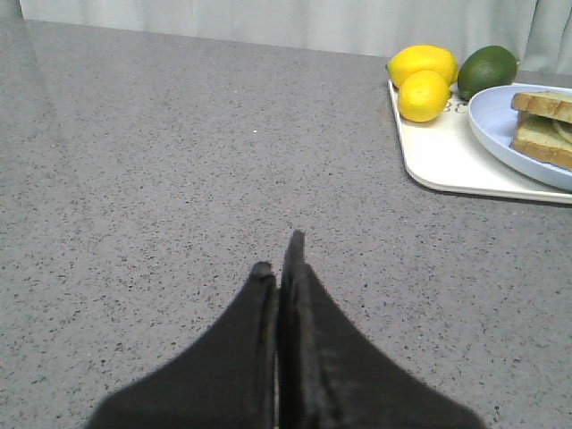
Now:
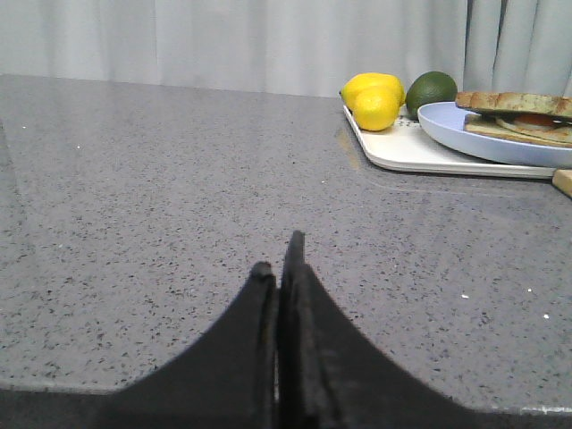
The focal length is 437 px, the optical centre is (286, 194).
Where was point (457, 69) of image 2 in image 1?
[522, 31]
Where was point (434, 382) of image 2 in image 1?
out of view
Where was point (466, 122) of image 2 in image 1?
[520, 122]
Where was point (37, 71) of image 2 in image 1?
[72, 17]
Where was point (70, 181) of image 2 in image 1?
[111, 200]
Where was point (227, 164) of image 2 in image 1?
[261, 173]
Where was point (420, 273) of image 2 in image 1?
[439, 351]
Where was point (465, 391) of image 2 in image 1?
out of view
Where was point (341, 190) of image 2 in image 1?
[374, 220]
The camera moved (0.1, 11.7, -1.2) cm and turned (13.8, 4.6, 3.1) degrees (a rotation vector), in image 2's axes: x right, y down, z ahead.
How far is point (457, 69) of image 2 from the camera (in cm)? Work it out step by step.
Match in image 1: (522, 31)
Lens distortion: small
Without the rotation = (522, 31) rotated by (-13.8, -4.6, -3.1) degrees = (461, 136)
Parallax in y = 136 - 69 = 67 px
Pixels from centre = 136 - 194 = -58 px
Depth = (focal length · move down - pixels from centre · move ahead) / parallax = (437 · 11.7 - (-58) · (-1.2)) / 67 = (5112.9 - 69.6) / 67 = 5043.3 / 67 = 75.3 cm
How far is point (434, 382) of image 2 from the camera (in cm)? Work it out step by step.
Match in image 1: out of view, so can't triangulate
Estimated depth ≈ 20.0 cm
